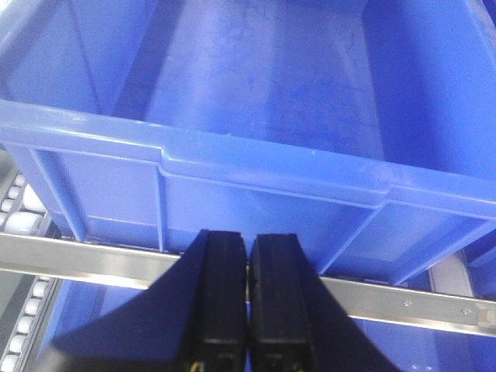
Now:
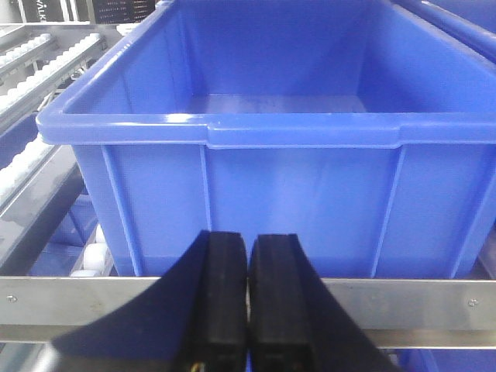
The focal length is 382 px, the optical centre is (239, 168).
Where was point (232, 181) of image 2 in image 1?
[189, 191]
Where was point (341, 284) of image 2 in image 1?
hidden
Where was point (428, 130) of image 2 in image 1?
[418, 195]
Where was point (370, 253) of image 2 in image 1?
[323, 259]
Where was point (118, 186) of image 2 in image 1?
[53, 174]
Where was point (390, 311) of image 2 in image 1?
hidden
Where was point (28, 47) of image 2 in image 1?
out of view
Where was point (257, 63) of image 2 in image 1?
out of view
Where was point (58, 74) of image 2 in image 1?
out of view
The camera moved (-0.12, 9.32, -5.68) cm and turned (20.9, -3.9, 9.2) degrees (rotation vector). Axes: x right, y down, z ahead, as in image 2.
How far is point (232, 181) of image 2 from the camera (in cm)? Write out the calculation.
In image 1: (189, 191)
Lens distortion: small
With the camera's turn undone = (189, 191) rotated by (-20.9, 3.9, -9.2) degrees = (229, 346)
Disparity in y = 346 - 181 = 165 px
Pixels from centre = 346 - 168 = 178 px
Depth = (focal length · move down - pixels from centre · move ahead) / disparity = (382 · 9.32 - 178 · (-5.68)) / 165 = (3560.24 - (-1011.04)) / 165 = 4571.28 / 165 = 27.7 cm
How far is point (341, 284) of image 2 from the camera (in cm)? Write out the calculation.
In image 1: hidden, so can't triangulate
Depth by eye ≈ 32.0 cm
